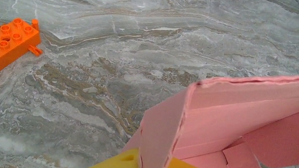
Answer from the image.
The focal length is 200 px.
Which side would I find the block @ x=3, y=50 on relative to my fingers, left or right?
left
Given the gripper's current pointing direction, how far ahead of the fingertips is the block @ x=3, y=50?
13.5 centimeters
